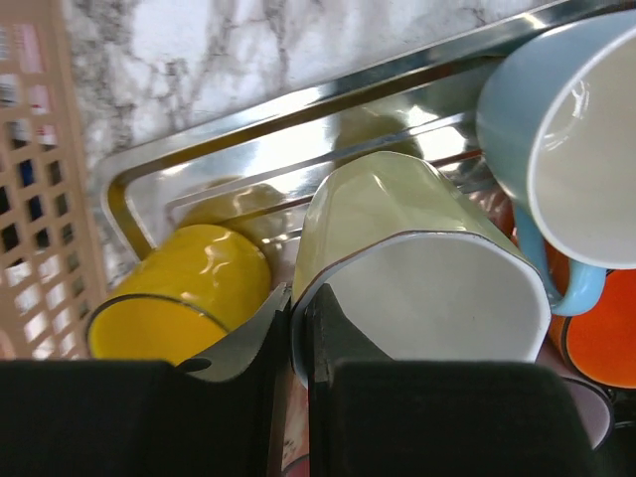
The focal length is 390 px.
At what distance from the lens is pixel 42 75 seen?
0.660ft

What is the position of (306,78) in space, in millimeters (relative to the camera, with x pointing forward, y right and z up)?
(214, -8, 91)

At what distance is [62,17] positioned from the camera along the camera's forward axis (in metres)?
0.207

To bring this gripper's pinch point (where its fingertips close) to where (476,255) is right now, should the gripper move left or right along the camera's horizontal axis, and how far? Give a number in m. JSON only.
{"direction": "right", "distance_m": 0.065}

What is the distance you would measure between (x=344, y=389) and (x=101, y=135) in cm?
26.1

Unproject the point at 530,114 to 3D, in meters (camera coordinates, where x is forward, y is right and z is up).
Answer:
(0.128, 0.069, 0.043)

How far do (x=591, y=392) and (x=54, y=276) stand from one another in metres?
0.312

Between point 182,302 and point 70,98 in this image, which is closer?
point 182,302

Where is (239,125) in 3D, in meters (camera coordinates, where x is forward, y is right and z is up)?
(0.224, -0.047, 0.068)

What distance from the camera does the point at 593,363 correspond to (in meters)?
0.197

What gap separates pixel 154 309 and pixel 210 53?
0.530 ft

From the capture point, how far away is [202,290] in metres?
0.202

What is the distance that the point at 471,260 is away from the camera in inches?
5.86

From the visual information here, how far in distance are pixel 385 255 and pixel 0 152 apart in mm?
189

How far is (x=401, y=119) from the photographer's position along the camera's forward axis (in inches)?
8.63

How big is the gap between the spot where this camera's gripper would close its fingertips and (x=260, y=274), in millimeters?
112

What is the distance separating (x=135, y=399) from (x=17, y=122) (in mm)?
222

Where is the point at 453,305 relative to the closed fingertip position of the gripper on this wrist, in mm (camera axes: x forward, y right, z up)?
(11, 62, -7)

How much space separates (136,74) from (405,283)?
18.9 centimetres

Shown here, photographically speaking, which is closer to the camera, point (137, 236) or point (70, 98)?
point (70, 98)

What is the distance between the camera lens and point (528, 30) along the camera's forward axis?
190 millimetres

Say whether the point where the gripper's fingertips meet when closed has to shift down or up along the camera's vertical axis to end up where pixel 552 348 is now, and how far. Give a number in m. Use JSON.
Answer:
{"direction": "down", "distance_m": 0.036}

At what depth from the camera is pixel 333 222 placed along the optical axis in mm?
138

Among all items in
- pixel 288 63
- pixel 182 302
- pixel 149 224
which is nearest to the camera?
pixel 182 302

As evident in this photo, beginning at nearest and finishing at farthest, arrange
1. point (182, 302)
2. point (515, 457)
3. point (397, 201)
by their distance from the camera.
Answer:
point (515, 457) < point (397, 201) < point (182, 302)

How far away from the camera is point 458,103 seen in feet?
0.698
